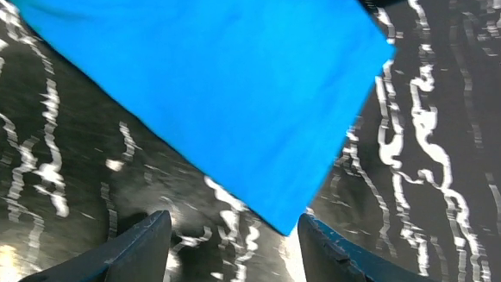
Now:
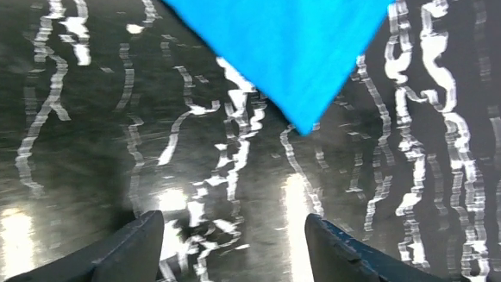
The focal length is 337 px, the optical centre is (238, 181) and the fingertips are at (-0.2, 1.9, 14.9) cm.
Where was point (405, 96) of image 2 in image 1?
[401, 181]
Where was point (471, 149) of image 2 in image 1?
[471, 225]
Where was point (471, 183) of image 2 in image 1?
[476, 257]
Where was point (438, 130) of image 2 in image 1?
[438, 209]
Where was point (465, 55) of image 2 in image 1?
[457, 126]
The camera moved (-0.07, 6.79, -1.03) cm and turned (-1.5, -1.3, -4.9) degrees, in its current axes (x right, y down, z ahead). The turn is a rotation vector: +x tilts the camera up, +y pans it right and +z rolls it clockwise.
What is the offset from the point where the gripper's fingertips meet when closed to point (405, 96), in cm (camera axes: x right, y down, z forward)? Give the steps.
In image 1: (401, 181)
Lens distortion: small
Corrected for the turn = (401, 181) rotated by (1.5, 1.3, 4.9) degrees = (410, 187)
Shift in y = 187 - 96 = 91 px
Pixels from centre = 187 - 181 = 6 px
Depth = (focal length * move down - pixels from centre * move ahead) / shift = (337 * 6.79 - 6 * (-1.03)) / 91 = (2288.23 - (-6.18)) / 91 = 2294.41 / 91 = 25.2 cm
Right of the camera ≈ 12.6 cm
Down from the camera ≈ -6.5 cm
Offset = (right, down, depth) - fingertips = (12.6, -6.5, 25.2) - (-0.2, 1.9, 14.9) = (12.8, -8.4, 10.3) cm
Would closing now pinch that exact spot? no
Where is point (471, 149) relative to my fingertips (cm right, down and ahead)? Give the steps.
In image 1: (471, 225)
Lens distortion: small
Corrected for the turn = (471, 225) rotated by (1.5, 1.3, 4.9) degrees = (477, 237)
Shift in y = 237 - 149 = 88 px
Pixels from centre = 237 - 181 = 56 px
Depth = (focal length * move down - pixels from centre * move ahead) / shift = (337 * 6.79 - 56 * (-1.03)) / 88 = (2288.23 - (-57.68)) / 88 = 2345.91 / 88 = 26.7 cm
Right of the camera ≈ 18.7 cm
Down from the camera ≈ -2.6 cm
Offset = (right, down, depth) - fingertips = (18.7, -2.6, 26.7) - (-0.2, 1.9, 14.9) = (18.9, -4.5, 11.8) cm
Would closing now pinch that exact spot? no
